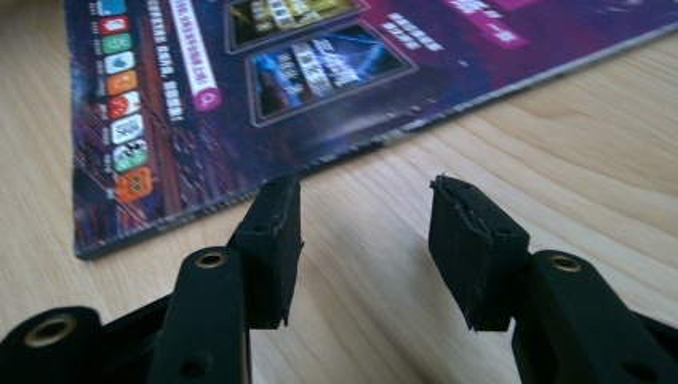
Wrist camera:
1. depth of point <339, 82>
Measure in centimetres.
That's 14.5 centimetres.
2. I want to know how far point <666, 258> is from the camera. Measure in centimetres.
It's roughly 10.5 centimetres from the lens.
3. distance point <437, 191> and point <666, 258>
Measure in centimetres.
roughly 7.7 centimetres
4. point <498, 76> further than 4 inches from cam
Yes.
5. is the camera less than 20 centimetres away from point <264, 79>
Yes.
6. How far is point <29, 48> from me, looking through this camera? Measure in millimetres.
It's roughly 185 millimetres from the lens.
